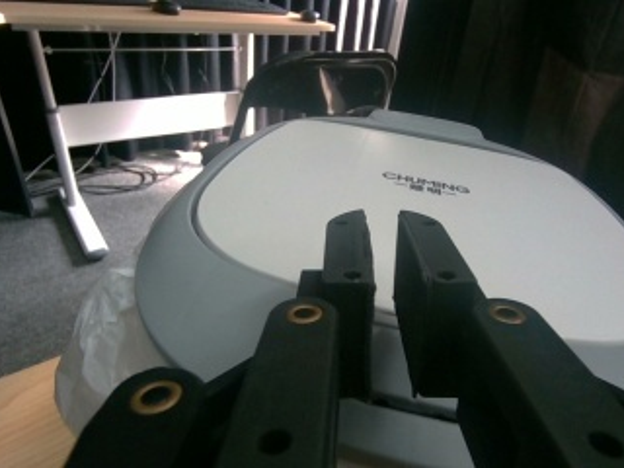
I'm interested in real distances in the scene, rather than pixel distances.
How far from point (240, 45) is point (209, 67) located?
0.555ft

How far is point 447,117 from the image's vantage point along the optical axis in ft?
5.038

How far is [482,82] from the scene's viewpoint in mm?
1468

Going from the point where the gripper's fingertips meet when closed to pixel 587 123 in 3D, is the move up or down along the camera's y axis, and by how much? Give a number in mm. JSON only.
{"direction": "up", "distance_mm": 342}

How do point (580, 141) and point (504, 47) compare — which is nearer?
point (580, 141)

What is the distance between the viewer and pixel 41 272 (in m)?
1.374

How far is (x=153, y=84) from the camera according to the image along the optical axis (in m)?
1.827

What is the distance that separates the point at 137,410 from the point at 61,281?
1.489 m

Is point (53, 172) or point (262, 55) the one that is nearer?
point (53, 172)

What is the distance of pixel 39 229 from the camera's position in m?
1.557

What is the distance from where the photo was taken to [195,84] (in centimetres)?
191.1

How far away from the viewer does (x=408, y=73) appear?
1461 millimetres

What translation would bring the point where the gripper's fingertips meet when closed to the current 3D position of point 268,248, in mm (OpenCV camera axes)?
(-30, -3, 14)

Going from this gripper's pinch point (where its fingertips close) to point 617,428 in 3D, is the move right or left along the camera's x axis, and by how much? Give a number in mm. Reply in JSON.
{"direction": "right", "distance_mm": 17}

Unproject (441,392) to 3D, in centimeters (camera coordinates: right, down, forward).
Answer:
(2.5, 3.1, 8.0)

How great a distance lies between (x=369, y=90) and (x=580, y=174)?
30.13 inches

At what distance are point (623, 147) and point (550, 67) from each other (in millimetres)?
330

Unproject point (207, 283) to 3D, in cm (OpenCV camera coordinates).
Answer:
(-2.9, 1.4, 12.1)

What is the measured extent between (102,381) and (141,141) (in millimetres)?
2075

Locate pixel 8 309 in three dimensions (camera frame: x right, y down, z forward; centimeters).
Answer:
(-84.5, 21.0, 123.7)

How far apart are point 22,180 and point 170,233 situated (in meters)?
1.500

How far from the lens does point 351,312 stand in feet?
0.256

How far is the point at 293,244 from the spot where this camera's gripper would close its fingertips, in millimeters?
31

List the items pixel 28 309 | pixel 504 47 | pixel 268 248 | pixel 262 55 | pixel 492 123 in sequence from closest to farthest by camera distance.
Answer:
pixel 268 248 → pixel 28 309 → pixel 504 47 → pixel 492 123 → pixel 262 55

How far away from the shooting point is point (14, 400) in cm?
35.5

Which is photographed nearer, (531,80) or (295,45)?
(531,80)

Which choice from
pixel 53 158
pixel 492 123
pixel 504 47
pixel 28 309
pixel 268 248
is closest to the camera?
pixel 268 248
